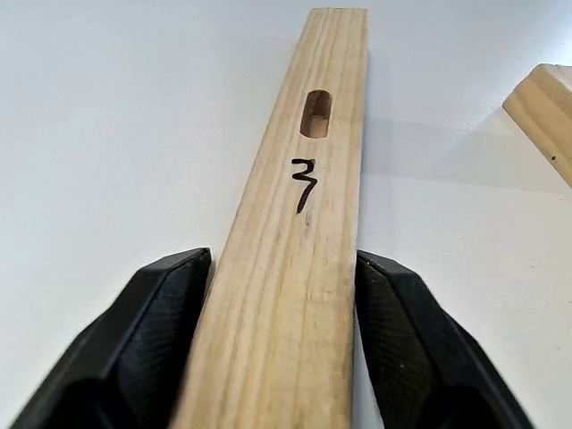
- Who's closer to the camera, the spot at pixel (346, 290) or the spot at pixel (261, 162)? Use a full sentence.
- Between the spot at pixel (346, 290) and the spot at pixel (261, 162), the one more in the foreground is the spot at pixel (346, 290).
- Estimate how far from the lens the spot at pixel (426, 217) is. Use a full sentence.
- From where the picture was taken, the spot at pixel (426, 217) is about 11.9 cm away.
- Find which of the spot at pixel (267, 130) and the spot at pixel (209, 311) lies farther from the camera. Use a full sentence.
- Between the spot at pixel (267, 130) and the spot at pixel (209, 311), the object deeper in the scene is the spot at pixel (267, 130).
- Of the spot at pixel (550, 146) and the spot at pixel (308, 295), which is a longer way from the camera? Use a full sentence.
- Checking the spot at pixel (550, 146) against the spot at pixel (308, 295), the farther from the camera turns out to be the spot at pixel (550, 146).
